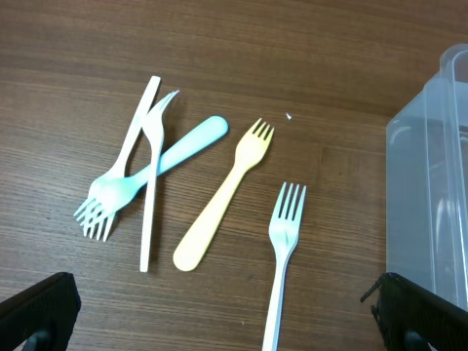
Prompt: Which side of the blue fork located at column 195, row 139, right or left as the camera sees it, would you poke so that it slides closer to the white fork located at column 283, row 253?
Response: left

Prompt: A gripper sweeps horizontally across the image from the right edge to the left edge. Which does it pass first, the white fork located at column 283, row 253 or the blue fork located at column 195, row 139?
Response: the white fork

